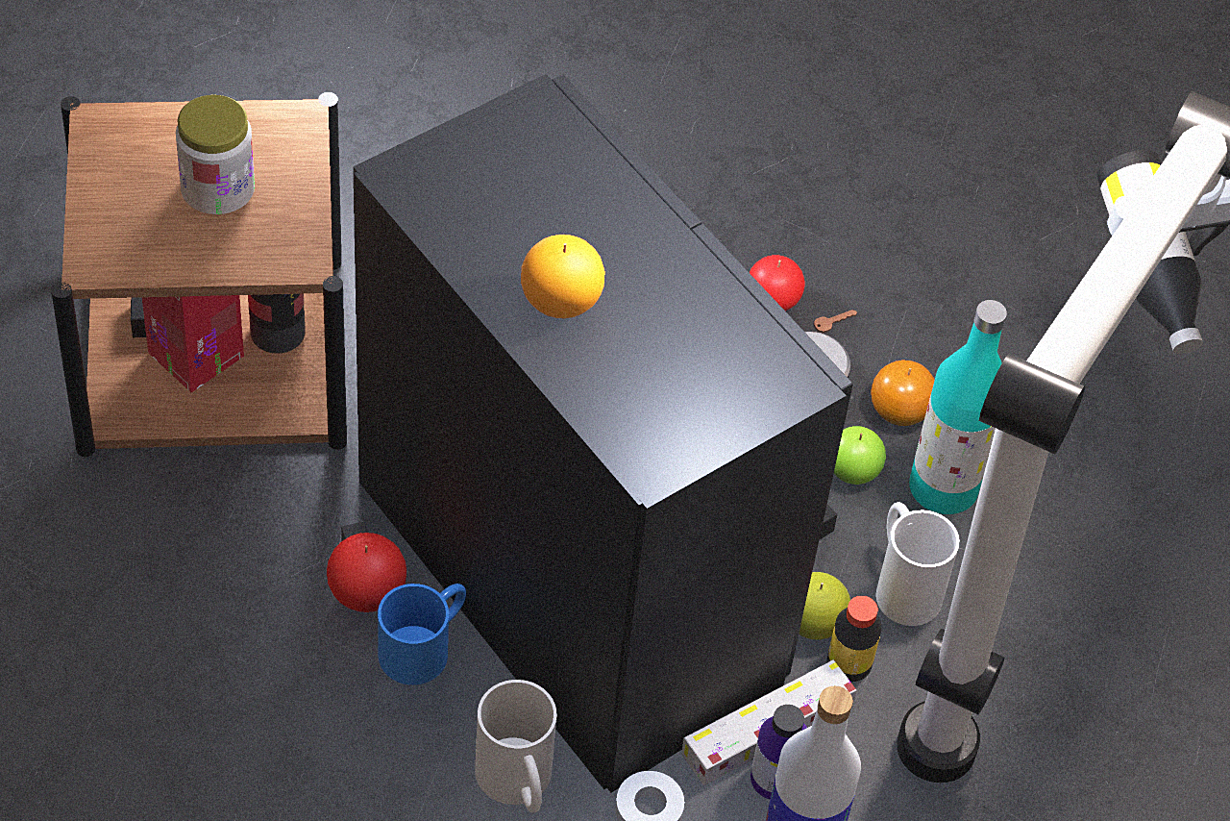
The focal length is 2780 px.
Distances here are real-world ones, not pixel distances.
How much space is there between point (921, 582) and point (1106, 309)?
57.2 cm

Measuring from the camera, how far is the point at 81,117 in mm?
2886

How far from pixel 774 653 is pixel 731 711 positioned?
8.5 cm

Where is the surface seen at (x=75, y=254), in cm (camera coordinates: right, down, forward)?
(-53.9, -15.6, 277.6)

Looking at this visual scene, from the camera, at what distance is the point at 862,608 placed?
278.2cm

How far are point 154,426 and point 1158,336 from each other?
44.39 inches

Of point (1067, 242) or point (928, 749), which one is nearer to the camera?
point (928, 749)

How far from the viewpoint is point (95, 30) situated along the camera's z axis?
10.924 feet

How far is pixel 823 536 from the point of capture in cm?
295.3

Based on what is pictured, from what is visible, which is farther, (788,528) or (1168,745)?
(1168,745)

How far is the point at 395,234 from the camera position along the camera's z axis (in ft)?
8.350

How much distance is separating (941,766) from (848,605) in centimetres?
19.7

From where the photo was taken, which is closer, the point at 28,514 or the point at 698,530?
the point at 698,530

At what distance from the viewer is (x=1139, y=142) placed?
3.327 metres

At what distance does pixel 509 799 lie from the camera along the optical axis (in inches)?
107.59

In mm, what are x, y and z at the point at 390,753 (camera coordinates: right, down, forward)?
(-223, 341, 2767)

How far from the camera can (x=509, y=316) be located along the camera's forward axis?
2.473m
